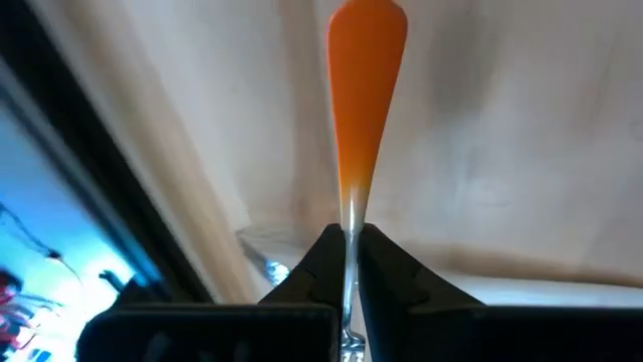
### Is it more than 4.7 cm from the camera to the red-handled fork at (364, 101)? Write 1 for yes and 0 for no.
1

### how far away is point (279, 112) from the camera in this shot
The depth is 10.3 cm.

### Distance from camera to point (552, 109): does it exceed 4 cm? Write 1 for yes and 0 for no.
1

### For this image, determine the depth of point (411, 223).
Point (411, 223) sits about 12.0 cm away.

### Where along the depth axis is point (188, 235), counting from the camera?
16.3 cm from the camera.

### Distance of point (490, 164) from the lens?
Approximately 9.7 cm.

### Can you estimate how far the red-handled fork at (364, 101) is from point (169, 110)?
The distance is about 7.3 cm.

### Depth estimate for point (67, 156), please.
Roughly 13.2 cm.

